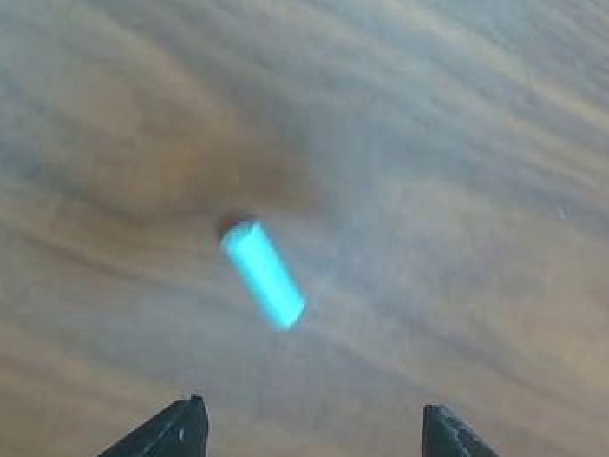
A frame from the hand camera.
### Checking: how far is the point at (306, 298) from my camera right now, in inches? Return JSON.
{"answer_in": 8.1}

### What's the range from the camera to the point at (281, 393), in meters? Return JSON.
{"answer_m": 0.217}

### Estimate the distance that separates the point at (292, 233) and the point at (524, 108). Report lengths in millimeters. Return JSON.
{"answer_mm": 77}

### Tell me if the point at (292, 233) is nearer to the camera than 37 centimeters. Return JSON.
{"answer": true}

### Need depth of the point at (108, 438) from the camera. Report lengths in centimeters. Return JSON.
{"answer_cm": 21.2}

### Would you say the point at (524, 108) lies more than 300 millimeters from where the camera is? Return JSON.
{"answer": false}

